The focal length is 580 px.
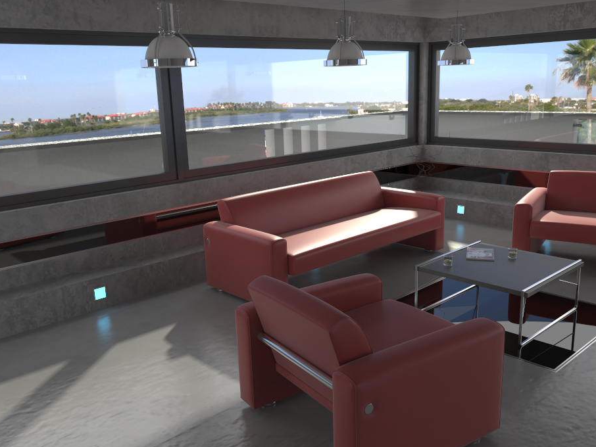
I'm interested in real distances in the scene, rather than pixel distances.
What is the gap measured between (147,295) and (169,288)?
243 mm

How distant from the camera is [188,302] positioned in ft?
17.8

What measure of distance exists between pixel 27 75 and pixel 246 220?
90.3 inches

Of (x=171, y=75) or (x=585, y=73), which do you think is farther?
(x=585, y=73)

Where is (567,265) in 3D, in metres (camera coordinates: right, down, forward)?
(2.18, 0.34, 4.72)

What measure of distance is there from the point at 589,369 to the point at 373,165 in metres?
4.69

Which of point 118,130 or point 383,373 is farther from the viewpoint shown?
point 118,130

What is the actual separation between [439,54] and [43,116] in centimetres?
574

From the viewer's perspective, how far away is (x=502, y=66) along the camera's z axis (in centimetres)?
794

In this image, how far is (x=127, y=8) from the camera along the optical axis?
213 inches

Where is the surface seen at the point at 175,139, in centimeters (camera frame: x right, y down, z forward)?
(-127, -87, 603)

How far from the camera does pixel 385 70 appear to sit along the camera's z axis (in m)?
8.26

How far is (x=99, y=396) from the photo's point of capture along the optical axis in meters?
3.79

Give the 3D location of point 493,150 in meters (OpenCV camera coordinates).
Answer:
(2.70, -1.00, 8.05)

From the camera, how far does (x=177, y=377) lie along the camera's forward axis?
4.01 m

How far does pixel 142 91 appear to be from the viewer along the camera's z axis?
5783 mm

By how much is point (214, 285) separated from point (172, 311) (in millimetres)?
565

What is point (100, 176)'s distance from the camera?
5.61 meters

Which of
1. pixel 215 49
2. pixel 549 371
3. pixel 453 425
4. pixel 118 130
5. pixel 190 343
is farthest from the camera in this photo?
pixel 215 49

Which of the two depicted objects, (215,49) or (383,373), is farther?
(215,49)

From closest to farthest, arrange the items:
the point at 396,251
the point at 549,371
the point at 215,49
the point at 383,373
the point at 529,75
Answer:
the point at 383,373 < the point at 549,371 < the point at 215,49 < the point at 396,251 < the point at 529,75

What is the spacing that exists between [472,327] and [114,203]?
148 inches

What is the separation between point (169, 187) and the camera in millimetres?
5978
